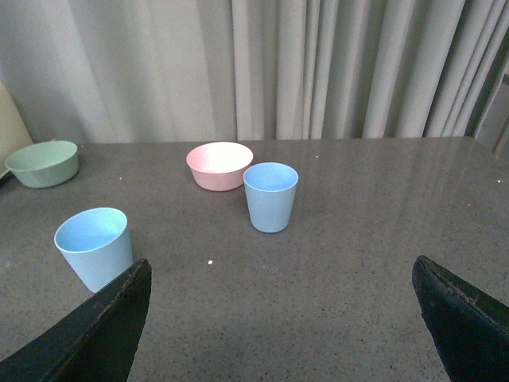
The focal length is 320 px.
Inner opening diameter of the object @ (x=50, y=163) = 12 centimetres
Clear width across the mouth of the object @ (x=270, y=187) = 7 centimetres
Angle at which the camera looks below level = 32°
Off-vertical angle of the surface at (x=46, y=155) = 55°
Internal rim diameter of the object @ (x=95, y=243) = 7 centimetres
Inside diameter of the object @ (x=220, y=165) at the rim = 12 centimetres
